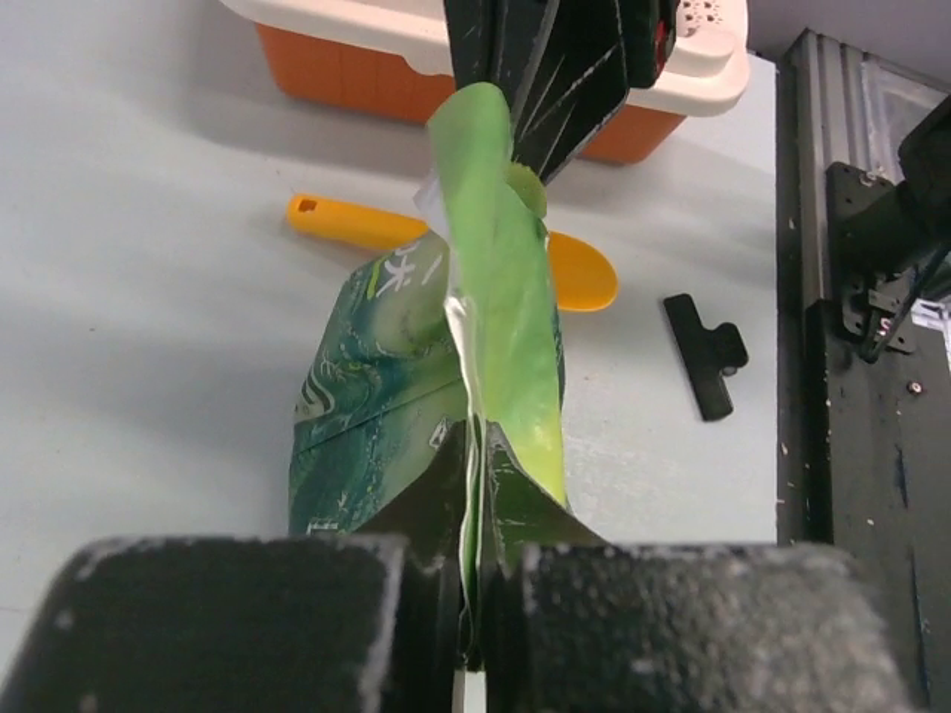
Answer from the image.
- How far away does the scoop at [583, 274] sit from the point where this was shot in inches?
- It's 15.5 inches away.
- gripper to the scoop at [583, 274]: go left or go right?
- Right!
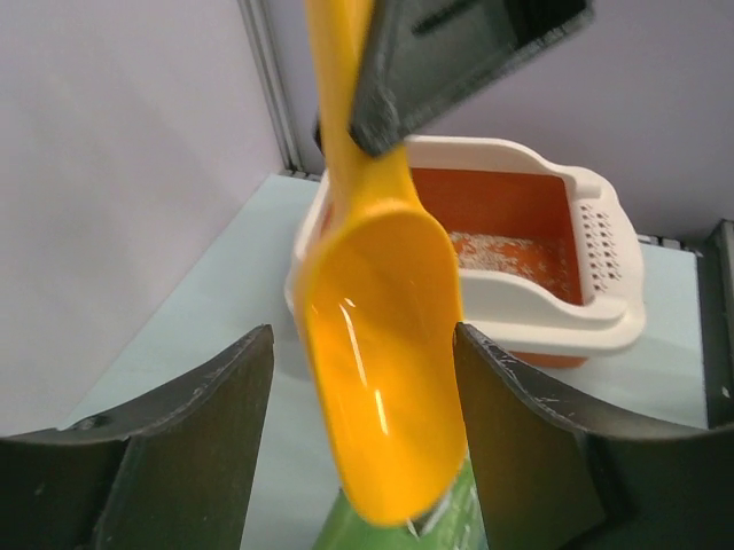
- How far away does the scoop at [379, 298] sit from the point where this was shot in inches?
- It's 6.9 inches away.
